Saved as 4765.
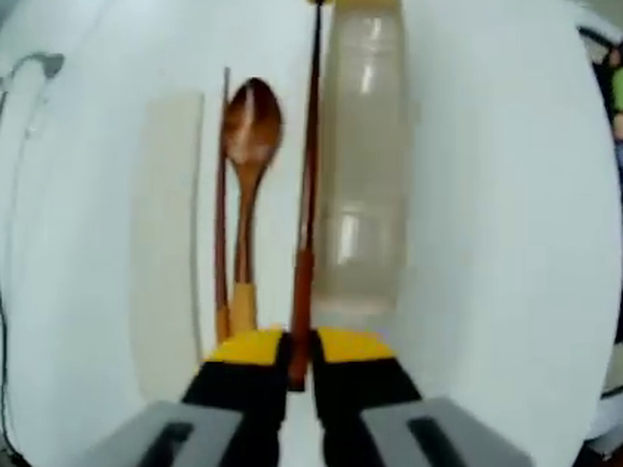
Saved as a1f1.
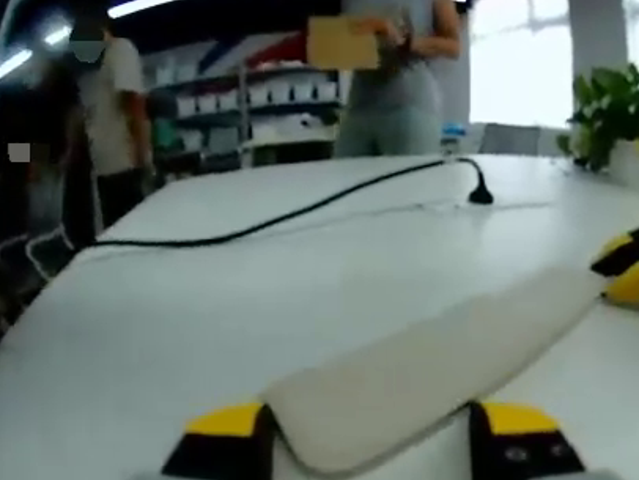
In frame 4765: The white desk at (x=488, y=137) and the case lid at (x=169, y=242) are 0.226 m apart.
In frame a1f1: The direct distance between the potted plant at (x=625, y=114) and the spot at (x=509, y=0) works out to 3.343 m.
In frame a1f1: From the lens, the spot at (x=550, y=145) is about 2.493 m away.
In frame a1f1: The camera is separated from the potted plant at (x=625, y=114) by 0.536 m.
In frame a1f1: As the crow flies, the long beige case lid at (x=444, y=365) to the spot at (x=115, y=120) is 1.648 m.
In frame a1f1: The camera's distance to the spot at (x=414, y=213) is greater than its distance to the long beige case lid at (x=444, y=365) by 0.245 m.
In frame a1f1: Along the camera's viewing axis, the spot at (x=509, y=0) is 2.516 m out.
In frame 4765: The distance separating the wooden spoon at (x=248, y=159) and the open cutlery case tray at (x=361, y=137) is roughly 0.072 m.
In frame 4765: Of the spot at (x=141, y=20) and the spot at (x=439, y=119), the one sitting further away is the spot at (x=141, y=20).
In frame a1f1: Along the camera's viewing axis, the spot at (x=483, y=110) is 3.416 m out.
